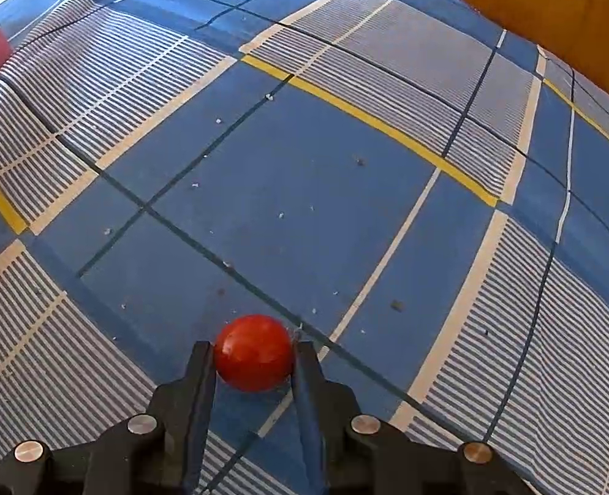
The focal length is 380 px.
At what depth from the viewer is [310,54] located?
0.21 m

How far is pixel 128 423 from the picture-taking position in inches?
2.78

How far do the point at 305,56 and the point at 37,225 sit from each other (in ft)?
0.59

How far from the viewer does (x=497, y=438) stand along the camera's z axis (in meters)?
0.13

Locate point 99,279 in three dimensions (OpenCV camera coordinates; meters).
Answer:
(-0.083, 0.013, 0.137)

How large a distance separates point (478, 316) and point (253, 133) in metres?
0.14

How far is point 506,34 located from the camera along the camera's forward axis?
0.26 metres

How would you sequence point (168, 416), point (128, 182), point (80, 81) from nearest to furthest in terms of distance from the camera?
point (168, 416) → point (128, 182) → point (80, 81)

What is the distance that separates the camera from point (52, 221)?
145 millimetres

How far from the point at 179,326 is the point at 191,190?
0.06 metres

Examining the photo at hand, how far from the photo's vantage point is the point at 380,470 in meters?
0.07

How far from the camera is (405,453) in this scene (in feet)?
0.23

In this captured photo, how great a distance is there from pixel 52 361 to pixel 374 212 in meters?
0.15

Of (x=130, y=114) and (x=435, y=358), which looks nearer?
(x=435, y=358)

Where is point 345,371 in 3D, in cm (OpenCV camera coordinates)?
(1.6, 4.6, 13.5)

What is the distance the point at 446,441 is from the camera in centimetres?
12.6

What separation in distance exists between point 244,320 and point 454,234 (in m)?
0.11

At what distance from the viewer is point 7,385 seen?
10.9cm

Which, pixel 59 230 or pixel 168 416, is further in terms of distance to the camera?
pixel 59 230

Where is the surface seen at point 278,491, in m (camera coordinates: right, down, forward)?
(-0.006, 0.085, 0.111)

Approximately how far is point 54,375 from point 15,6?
38.3cm

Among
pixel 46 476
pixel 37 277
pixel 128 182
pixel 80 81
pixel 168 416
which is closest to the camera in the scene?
pixel 46 476

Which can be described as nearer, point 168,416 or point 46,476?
point 46,476
